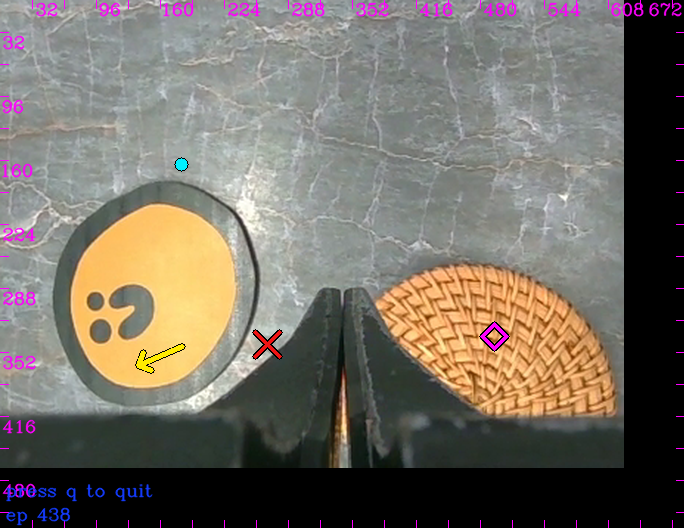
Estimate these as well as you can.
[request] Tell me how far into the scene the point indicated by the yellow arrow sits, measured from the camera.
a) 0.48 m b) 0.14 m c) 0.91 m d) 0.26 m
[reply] d) 0.26 m
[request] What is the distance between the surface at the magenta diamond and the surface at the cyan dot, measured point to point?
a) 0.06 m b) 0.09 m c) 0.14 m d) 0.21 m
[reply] c) 0.14 m
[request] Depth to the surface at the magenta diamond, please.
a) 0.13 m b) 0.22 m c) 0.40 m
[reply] b) 0.22 m
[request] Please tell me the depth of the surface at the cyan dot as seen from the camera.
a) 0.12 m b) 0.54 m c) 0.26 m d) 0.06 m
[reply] c) 0.26 m
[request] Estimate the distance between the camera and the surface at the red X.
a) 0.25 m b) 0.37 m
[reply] a) 0.25 m
